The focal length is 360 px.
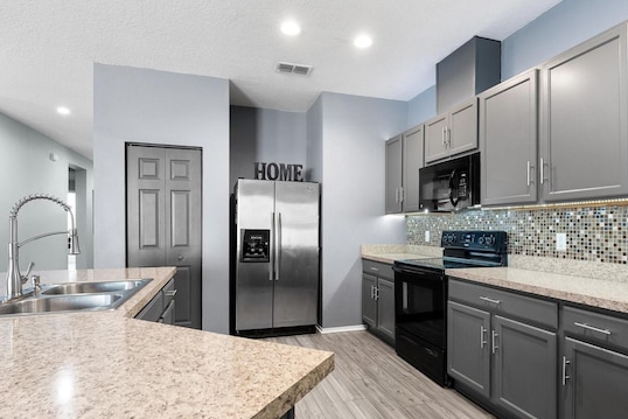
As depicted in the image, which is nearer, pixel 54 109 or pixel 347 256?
pixel 347 256

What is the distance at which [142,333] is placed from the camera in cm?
108

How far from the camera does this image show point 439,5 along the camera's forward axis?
2.53m

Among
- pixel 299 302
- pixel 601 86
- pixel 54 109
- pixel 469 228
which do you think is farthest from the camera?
pixel 54 109

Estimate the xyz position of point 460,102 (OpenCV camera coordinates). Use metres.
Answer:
(1.24, -0.90, 3.02)

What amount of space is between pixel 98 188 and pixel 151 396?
3.39 metres

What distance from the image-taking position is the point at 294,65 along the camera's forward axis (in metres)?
3.53

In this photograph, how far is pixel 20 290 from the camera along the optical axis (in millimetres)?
1663

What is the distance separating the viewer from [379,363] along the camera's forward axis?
312 centimetres

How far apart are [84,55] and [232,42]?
4.65 ft

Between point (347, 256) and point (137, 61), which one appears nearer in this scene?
point (137, 61)

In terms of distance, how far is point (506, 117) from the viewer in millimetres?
2472

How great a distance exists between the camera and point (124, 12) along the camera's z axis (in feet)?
8.96

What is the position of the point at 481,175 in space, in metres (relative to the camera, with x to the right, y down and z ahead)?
(1.27, -0.25, 2.69)

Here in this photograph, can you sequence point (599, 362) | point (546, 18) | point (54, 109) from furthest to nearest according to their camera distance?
point (54, 109) → point (546, 18) → point (599, 362)

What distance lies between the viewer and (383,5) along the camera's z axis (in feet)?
8.39

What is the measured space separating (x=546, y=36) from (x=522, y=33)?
26cm

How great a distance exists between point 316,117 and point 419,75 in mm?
1289

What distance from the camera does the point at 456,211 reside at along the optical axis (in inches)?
137

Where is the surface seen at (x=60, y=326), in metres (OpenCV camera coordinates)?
(-0.79, 0.37, 1.16)

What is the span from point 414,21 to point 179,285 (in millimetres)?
3156

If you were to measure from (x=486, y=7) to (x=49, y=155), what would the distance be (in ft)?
23.6

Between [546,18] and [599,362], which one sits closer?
[599,362]
